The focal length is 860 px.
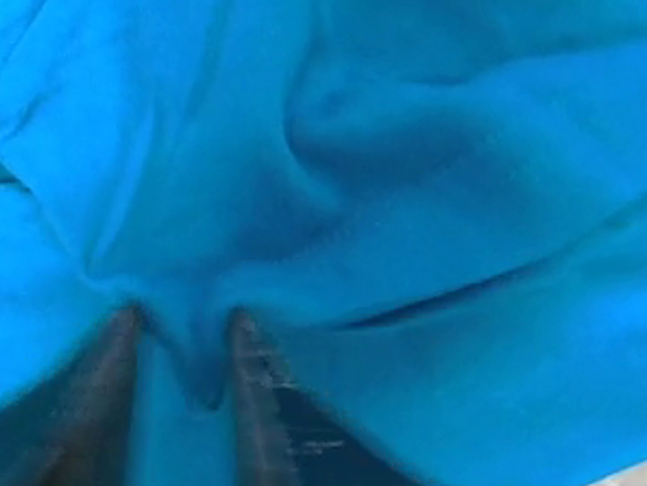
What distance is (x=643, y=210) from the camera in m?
0.193

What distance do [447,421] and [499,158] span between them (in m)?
0.059

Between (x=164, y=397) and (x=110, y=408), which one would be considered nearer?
(x=110, y=408)

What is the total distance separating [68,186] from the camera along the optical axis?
0.147 m

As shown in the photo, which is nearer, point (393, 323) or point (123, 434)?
point (123, 434)

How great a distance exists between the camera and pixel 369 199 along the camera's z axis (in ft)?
0.560

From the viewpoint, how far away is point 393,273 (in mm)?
174

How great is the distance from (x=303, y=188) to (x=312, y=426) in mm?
74

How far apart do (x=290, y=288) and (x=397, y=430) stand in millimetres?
43

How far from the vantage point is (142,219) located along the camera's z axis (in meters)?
0.154

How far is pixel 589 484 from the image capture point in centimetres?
20.5

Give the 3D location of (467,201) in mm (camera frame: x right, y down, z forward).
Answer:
(28, -8, 175)

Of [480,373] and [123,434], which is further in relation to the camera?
[480,373]

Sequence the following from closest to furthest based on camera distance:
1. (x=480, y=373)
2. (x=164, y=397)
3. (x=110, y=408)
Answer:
(x=110, y=408) → (x=164, y=397) → (x=480, y=373)

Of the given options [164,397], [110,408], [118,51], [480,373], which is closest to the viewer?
[110,408]

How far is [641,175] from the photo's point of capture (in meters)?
0.187

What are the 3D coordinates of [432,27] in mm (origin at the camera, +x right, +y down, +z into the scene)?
(21, -42, 169)

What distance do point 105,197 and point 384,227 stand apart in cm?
5.6

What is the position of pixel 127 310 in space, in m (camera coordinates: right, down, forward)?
(-0.035, 0.012, 0.151)

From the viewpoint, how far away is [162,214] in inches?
6.12

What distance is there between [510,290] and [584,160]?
1.23 inches

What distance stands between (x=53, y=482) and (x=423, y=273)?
111mm

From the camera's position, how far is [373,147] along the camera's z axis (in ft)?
0.550
